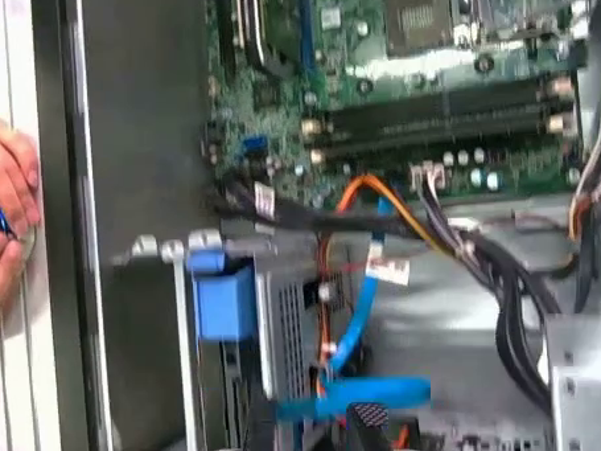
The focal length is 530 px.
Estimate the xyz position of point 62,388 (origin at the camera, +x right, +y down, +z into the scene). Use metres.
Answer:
(-0.115, 0.079, 0.249)

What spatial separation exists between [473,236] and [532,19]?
137 millimetres

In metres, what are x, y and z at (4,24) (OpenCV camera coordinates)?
(-0.296, -0.201, 0.508)

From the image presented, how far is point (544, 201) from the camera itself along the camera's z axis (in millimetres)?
319

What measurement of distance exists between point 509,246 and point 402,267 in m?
0.078

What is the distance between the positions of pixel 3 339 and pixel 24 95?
24.4 cm

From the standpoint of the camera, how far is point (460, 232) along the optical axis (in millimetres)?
285

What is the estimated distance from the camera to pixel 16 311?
50.7 centimetres

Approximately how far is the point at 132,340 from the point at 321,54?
220mm

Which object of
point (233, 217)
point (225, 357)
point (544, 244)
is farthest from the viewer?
point (233, 217)

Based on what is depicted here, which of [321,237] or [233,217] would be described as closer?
[321,237]

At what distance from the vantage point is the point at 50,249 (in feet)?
0.820

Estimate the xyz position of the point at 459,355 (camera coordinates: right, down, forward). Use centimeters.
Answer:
(10.4, 8.6, 35.0)

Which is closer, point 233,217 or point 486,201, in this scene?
point 486,201

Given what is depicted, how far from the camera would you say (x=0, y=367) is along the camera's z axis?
0.515m

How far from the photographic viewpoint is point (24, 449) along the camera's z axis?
50.4cm

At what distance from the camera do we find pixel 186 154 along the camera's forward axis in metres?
0.358

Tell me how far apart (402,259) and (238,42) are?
0.197 m

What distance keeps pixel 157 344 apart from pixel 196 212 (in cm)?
9.6

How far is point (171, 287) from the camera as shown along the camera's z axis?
34.0cm

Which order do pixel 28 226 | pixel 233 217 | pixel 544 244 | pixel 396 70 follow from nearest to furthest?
1. pixel 544 244
2. pixel 396 70
3. pixel 233 217
4. pixel 28 226

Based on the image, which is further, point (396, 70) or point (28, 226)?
point (28, 226)

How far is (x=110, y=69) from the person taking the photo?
273mm
